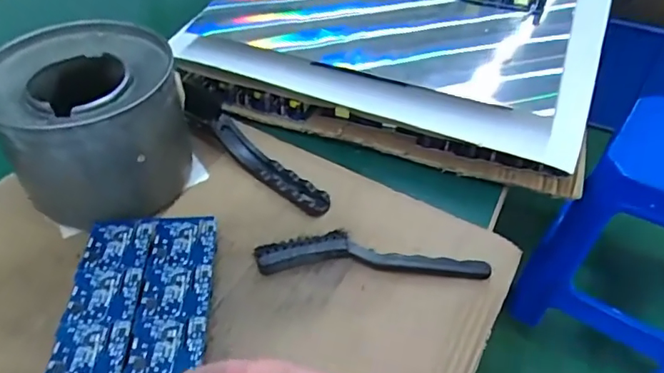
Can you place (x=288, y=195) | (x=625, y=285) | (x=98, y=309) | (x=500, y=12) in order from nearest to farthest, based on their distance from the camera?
(x=98, y=309), (x=288, y=195), (x=500, y=12), (x=625, y=285)

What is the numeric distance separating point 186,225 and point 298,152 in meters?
0.135

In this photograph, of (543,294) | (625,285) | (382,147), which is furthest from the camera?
(625,285)

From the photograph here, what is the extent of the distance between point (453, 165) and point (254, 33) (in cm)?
23.4

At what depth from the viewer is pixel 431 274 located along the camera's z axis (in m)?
0.380

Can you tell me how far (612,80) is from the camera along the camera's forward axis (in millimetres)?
1496

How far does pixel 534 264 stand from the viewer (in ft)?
3.805

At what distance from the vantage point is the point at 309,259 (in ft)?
1.256

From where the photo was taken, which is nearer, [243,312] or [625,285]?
[243,312]

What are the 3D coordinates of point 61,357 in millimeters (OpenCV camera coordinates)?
(-169, 107, 317)

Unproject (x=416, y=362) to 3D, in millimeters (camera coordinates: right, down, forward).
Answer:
(57, 119, 346)

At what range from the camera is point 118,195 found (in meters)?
0.379

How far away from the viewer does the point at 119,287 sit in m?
0.352

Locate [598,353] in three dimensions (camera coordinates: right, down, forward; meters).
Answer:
(0.584, 0.366, 1.131)

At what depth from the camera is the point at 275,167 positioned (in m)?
0.455

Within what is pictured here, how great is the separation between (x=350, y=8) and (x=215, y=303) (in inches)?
13.61

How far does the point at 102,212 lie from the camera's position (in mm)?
392

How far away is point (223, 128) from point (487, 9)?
1.023 feet

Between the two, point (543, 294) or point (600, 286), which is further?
point (600, 286)

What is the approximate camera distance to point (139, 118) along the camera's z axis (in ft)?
1.174

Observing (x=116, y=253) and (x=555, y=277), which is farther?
(x=555, y=277)

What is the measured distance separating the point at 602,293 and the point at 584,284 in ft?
0.171

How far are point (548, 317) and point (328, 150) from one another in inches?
35.31
